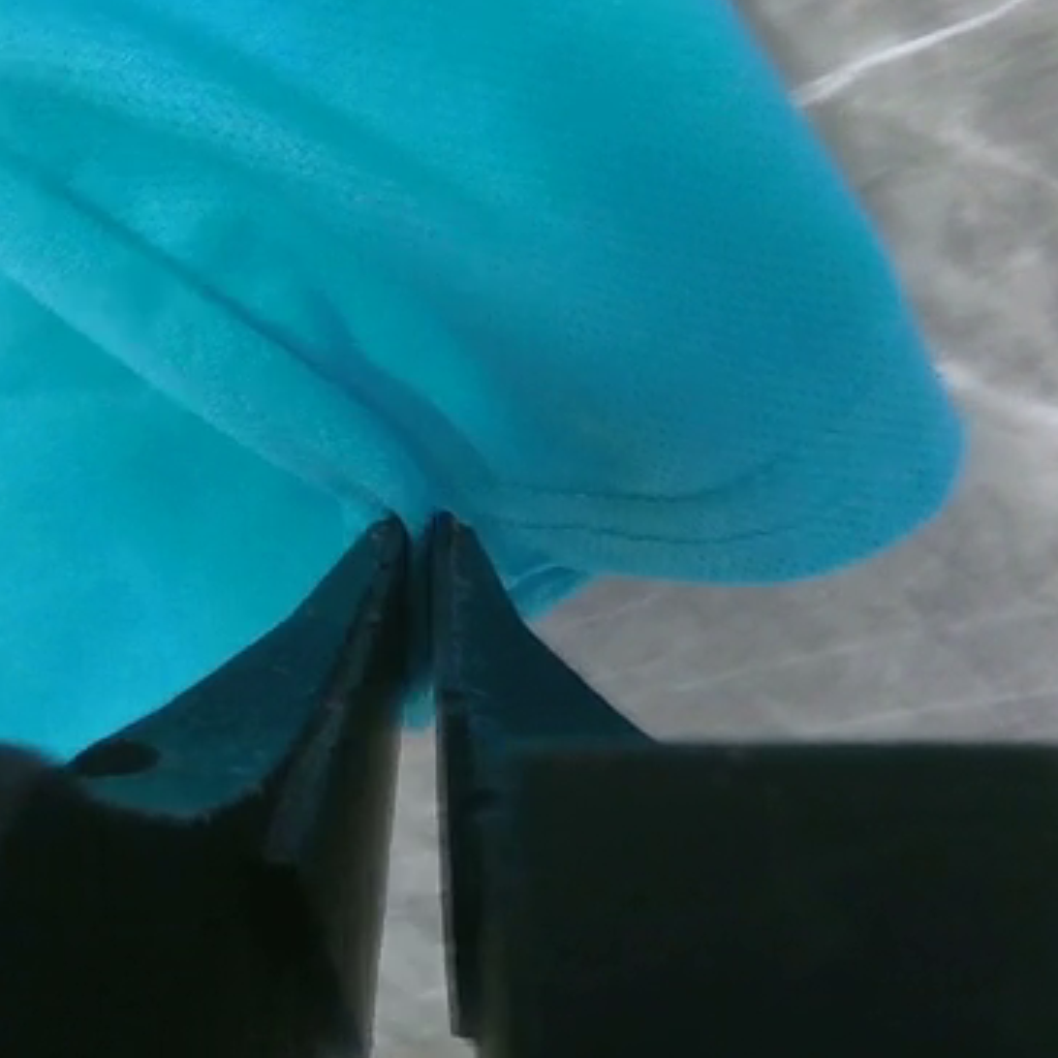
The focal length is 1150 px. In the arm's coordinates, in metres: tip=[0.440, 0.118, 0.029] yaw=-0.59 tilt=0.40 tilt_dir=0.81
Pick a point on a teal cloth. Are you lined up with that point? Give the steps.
Teal cloth: pixel (103, 158)
Where the gripper would land: (415, 515)
Error right in the picture ≈ -0.036 m
Error up in the picture ≈ 0.050 m
Picture right, in the arm's axes = (cos(yaw), sin(yaw)) = (cos(-0.59), sin(-0.59)) = (0.831, -0.556)
Picture up, in the arm's axes = (-sin(yaw), cos(yaw)) = (0.556, 0.831)
Move = error right × picture right + error up × picture up = -0.036 × (0.831, -0.556) + 0.050 × (0.556, 0.831) = (-0.002, 0.062) m
Goal = tip + move = (0.440, 0.118) + (-0.002, 0.062) = (0.438, 0.180) m
Length of the move = √((-0.002)² + 0.062²) = 0.062 m
Lined up (within 0.02 m)? 0.062 ≥ 0.02, so no
